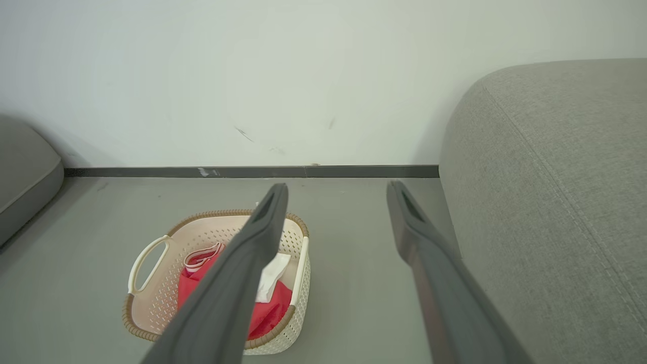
the basket at (152, 283) camera depth:
43 cm
depth at pixel (481, 202):
33 cm
viewer distance to pixel (242, 185):
79 cm
pixel (340, 168) depth estimate:
73 cm
depth of pixel (129, 106):
68 cm
